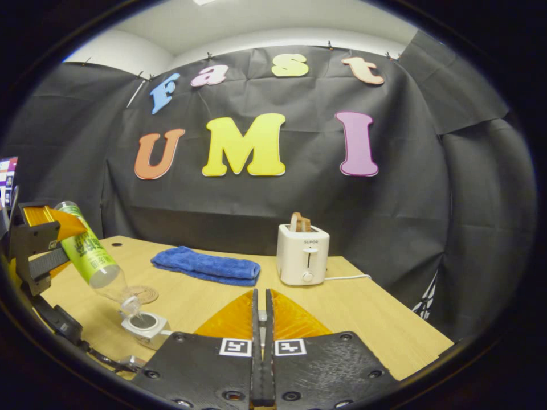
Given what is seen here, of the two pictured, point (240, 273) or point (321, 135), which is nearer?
point (240, 273)

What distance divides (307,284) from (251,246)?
12.67 inches

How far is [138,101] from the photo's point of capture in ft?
2.577

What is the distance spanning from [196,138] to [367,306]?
37.55 inches

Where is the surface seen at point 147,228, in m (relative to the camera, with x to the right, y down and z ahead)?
(-0.631, 0.132, 0.746)

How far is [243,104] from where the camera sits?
2.375 feet

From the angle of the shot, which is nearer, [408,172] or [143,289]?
[143,289]

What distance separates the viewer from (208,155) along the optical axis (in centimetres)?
73.3

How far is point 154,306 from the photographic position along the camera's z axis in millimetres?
267

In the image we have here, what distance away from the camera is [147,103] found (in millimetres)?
789

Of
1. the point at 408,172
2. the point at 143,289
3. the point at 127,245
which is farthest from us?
the point at 127,245

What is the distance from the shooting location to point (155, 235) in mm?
743

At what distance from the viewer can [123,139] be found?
760mm

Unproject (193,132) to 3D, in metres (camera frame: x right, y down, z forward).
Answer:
(-0.380, -0.401, 0.751)

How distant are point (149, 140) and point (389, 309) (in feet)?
4.168

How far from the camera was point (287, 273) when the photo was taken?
459 mm

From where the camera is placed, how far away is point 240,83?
737mm

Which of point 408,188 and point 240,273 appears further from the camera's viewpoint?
point 408,188

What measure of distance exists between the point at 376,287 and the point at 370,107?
76.5 cm

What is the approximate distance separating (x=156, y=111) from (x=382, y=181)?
1253mm

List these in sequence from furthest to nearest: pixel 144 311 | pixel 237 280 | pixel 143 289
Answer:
pixel 237 280
pixel 143 289
pixel 144 311

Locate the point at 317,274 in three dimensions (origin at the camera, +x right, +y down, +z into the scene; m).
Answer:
(0.120, 0.212, 0.449)

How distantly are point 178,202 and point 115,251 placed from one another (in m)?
0.387
